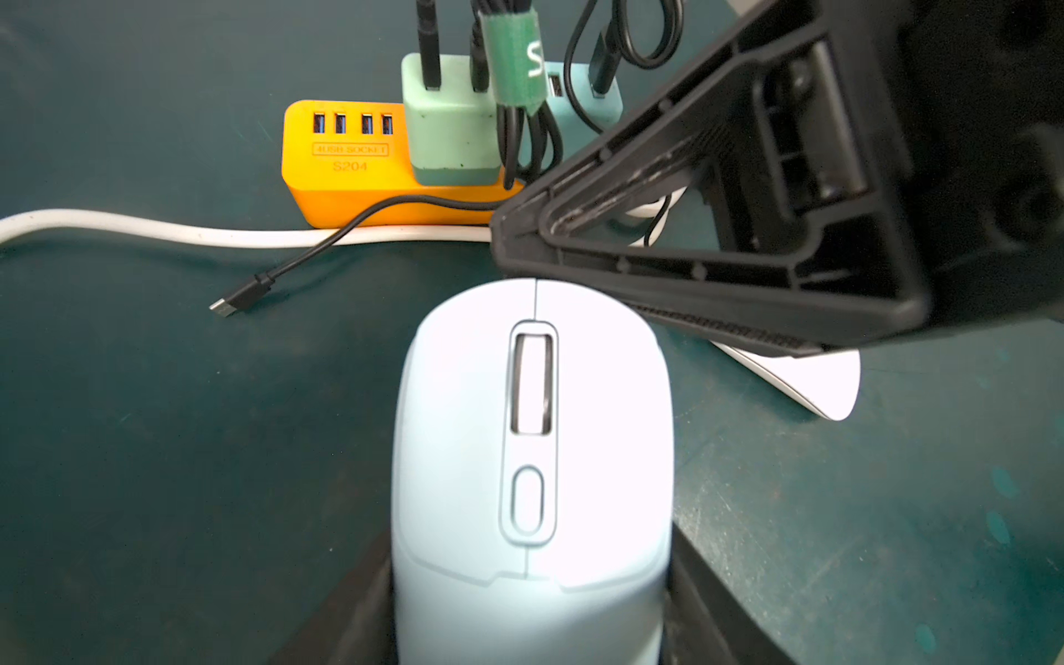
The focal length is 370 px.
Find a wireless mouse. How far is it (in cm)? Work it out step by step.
Pixel: (533, 458)
Opposite edges: (393, 471), (673, 471)
Span in pixels = 673 - 393 = 280 px
True span ≈ 5.5 cm
Distance = focal length × true span / span in pixels = 370 × 5.5 / 280 = 7.3 cm
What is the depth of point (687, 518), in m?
0.182
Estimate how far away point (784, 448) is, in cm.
20.3
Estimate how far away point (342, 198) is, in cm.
16.9
